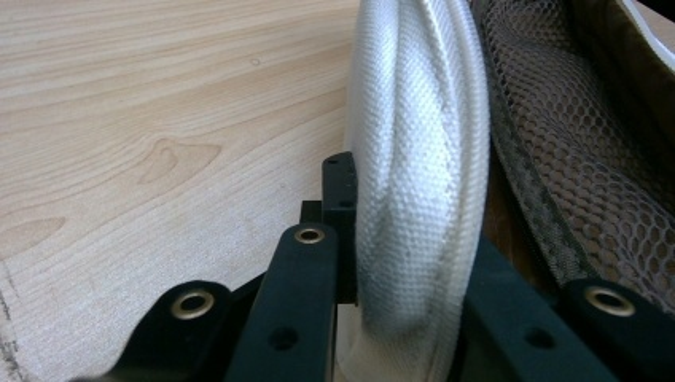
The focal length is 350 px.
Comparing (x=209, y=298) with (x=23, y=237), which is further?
(x=23, y=237)

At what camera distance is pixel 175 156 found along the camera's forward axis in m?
0.157

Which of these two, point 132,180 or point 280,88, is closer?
point 132,180

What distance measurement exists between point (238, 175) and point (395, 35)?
103mm

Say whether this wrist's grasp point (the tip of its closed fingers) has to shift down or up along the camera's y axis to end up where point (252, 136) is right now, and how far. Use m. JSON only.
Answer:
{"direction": "up", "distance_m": 0.030}

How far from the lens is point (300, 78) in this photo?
0.206 metres

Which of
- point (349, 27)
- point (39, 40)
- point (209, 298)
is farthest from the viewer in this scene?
point (349, 27)

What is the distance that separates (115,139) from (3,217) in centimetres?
4.9

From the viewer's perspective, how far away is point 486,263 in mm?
70

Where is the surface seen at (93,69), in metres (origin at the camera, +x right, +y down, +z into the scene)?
(-0.125, -0.062, 0.175)

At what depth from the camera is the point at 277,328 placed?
54 millimetres

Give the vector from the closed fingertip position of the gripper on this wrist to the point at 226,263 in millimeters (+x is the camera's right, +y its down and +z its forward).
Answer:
(-53, 26, 24)

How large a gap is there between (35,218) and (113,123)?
0.053 meters

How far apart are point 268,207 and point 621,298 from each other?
0.123 meters

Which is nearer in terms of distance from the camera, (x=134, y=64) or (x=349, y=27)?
(x=134, y=64)

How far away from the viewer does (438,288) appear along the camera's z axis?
67 mm

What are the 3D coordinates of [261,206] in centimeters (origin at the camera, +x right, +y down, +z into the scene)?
(-3.3, 0.7, 15.3)

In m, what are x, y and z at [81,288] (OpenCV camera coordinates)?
(-0.089, 0.034, 0.119)

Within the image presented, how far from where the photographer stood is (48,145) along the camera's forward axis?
0.147m

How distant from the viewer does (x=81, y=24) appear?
19.1 cm

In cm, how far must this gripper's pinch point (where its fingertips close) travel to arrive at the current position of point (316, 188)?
5.7

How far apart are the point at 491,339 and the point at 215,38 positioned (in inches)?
8.58

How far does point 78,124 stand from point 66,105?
0.54 inches

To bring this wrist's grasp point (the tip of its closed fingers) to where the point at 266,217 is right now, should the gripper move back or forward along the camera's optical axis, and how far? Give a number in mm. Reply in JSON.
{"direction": "forward", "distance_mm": 39}

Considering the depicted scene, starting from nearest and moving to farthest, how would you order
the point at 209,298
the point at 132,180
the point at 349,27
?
the point at 209,298, the point at 132,180, the point at 349,27

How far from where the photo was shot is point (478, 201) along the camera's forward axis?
68 mm

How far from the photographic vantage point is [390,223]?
0.232 feet
